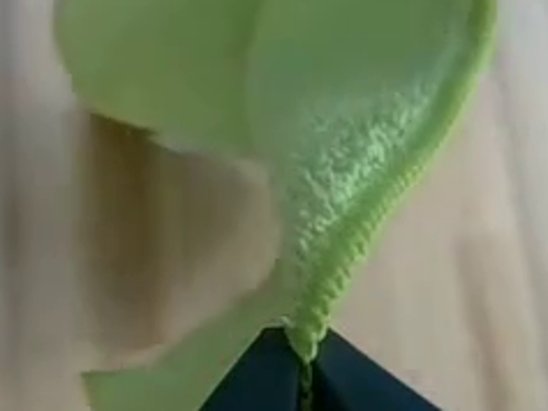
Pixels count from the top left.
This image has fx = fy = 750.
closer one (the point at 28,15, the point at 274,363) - the point at 274,363
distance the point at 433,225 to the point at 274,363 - 38.3 centimetres
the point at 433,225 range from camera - 46.2 centimetres
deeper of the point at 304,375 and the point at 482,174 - the point at 482,174
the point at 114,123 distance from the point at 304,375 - 35.7 centimetres
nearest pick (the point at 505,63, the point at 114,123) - the point at 114,123
